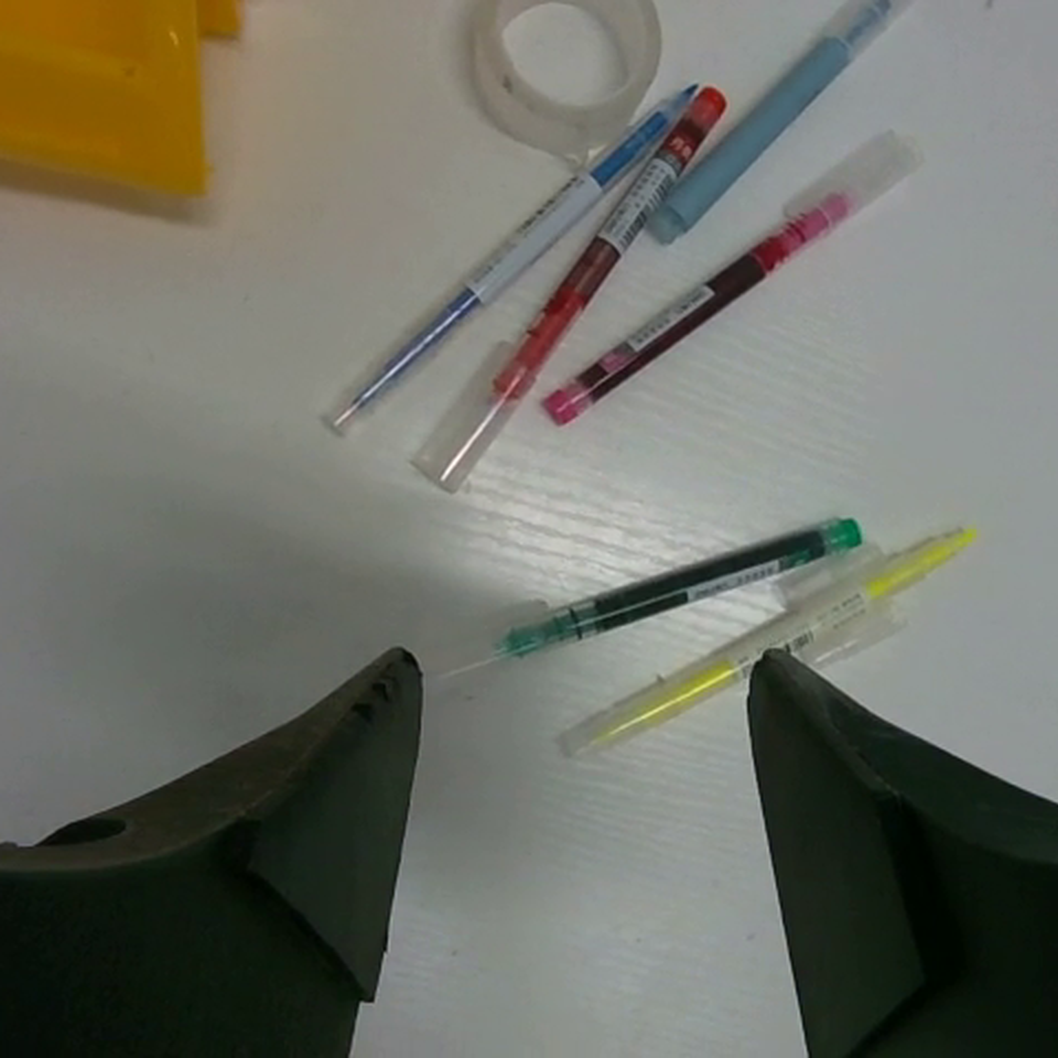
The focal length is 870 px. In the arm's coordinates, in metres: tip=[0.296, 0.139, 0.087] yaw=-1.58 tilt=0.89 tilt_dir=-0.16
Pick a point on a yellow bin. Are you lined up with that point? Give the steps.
Yellow bin: at (82, 87)
Spot straight below the gripper: (522, 630)
Offset right in the picture ~ -0.100 m
Offset up in the picture ~ 0.121 m
Picture right, in the arm's axes = (cos(yaw), sin(yaw)) = (cos(-1.58), sin(-1.58)) = (-0.009, -1.000)
Picture up, in the arm's axes = (-sin(yaw), cos(yaw)) = (1.000, -0.009)
Move = offset right * picture right + offset up * picture up = -0.100 * (-0.009, -1.000) + 0.121 * (1.000, -0.009) = (0.122, 0.099) m
Goal = tip + move = (0.296, 0.139) + (0.122, 0.099) = (0.418, 0.238) m
Distance to move = sqrt(0.122**2 + 0.099**2) = 0.157 m
Lined up (within 0.02 m)? 0.157 >= 0.02, so no
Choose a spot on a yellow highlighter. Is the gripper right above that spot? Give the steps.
Yellow highlighter: at (827, 627)
Spot straight below the gripper: (522, 630)
Offset right in the picture ~ 0.093 m
Offset up in the picture ~ -0.001 m
Picture right, in the arm's axes = (cos(yaw), sin(yaw)) = (cos(-1.58), sin(-1.58)) = (-0.009, -1.000)
Picture up, in the arm's axes = (-sin(yaw), cos(yaw)) = (1.000, -0.009)
Move = offset right * picture right + offset up * picture up = 0.093 * (-0.009, -1.000) + (-0.001) * (1.000, -0.009) = (-0.002, -0.093) m
Goal = tip + move = (0.296, 0.139) + (-0.002, -0.093) = (0.294, 0.046) m
Distance to move = sqrt((-0.002)**2 + (-0.093)**2) = 0.093 m
Lined up (within 0.02 m)? 0.093 >= 0.02, so no
